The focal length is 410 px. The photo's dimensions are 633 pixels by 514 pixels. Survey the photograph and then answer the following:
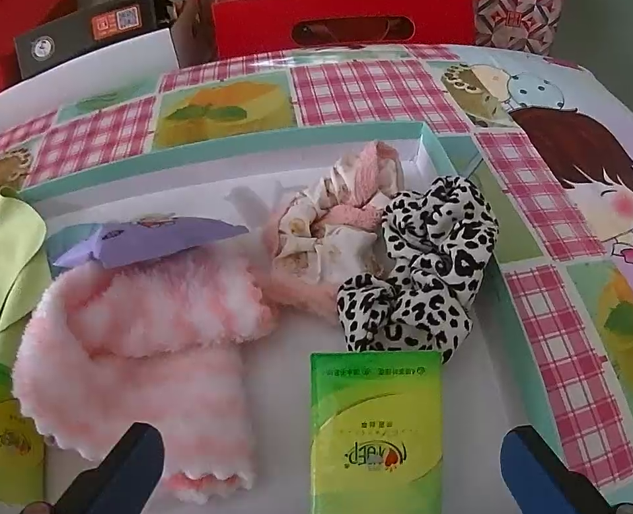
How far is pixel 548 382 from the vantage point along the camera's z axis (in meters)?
0.16

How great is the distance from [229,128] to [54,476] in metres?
0.26

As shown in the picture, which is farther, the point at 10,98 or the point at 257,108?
the point at 10,98

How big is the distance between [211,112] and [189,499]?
0.28 meters

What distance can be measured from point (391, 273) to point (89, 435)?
14.5cm

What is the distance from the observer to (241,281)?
0.546 ft

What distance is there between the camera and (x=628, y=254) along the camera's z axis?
20.1cm

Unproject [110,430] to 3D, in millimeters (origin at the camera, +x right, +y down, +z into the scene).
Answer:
(-80, 64, 130)

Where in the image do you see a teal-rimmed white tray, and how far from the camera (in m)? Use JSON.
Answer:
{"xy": [223, 153], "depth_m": 0.242}

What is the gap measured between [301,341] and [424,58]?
312mm

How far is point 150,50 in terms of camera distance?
39.0 centimetres

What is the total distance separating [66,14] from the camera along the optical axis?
470 mm

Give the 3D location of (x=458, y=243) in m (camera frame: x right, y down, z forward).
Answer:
(0.057, -0.006, 0.157)

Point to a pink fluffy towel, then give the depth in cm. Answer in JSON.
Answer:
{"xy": [150, 345], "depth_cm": 15.5}

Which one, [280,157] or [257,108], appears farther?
[257,108]

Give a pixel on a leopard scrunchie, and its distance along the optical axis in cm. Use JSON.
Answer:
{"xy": [427, 265], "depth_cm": 16.8}

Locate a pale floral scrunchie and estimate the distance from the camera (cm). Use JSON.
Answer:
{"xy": [335, 226], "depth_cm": 19.5}

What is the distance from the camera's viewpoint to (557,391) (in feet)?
0.52

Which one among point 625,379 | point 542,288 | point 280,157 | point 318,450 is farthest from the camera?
point 280,157

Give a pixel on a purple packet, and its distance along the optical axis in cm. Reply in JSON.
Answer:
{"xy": [150, 239], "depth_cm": 14.3}

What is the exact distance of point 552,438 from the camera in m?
0.12

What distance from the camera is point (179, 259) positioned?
16.7 centimetres
